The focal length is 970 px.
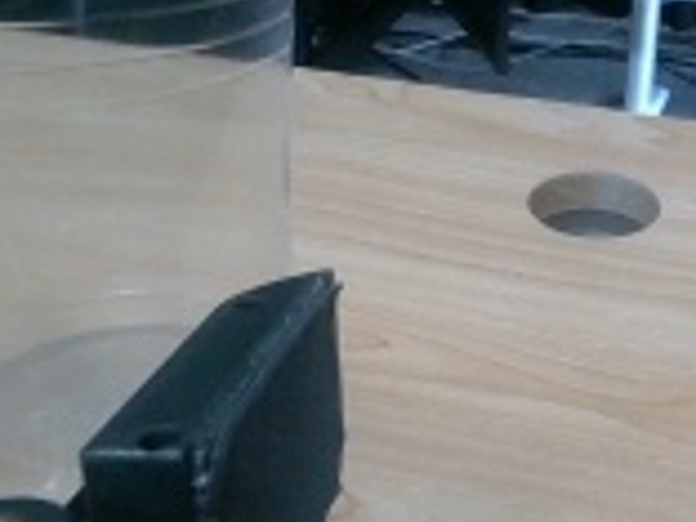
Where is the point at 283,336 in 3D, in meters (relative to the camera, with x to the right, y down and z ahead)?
(-0.005, 0.007, 0.092)

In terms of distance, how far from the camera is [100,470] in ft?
0.241

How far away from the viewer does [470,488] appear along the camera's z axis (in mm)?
244

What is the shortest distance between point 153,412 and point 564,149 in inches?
13.37

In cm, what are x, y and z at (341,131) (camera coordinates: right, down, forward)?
(-0.1, -5.5, 42.5)

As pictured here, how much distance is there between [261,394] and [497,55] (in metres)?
1.648

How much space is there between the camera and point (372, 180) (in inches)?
15.25

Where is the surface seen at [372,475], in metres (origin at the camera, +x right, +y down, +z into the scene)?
(0.007, 0.056, 0.253)

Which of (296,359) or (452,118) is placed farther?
(452,118)

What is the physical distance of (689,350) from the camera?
281mm

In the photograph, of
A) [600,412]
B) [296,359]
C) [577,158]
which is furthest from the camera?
[577,158]

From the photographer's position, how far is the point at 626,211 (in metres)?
0.373

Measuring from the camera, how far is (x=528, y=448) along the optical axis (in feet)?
0.834

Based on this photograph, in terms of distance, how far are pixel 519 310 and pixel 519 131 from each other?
12.9cm

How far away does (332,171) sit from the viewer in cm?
39.5

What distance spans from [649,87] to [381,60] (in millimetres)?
607

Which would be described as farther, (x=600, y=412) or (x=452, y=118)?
(x=452, y=118)

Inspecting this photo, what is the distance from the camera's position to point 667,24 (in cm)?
202.8

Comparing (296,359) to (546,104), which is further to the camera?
(546,104)

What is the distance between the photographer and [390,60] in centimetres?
204.7

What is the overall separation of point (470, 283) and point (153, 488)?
0.256m

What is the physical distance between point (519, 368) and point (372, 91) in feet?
0.693

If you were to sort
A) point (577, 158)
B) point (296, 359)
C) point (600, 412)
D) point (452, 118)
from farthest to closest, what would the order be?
point (452, 118) → point (577, 158) → point (600, 412) → point (296, 359)
